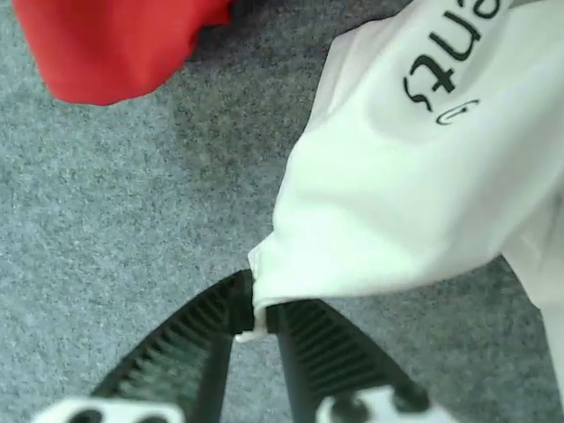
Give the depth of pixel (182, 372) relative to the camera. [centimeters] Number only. 8.6
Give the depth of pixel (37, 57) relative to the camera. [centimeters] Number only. 13.9
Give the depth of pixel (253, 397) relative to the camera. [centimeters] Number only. 22.2
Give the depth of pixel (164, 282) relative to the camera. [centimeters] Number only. 22.7
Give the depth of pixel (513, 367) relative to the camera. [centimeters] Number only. 18.0
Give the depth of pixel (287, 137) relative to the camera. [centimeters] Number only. 19.3
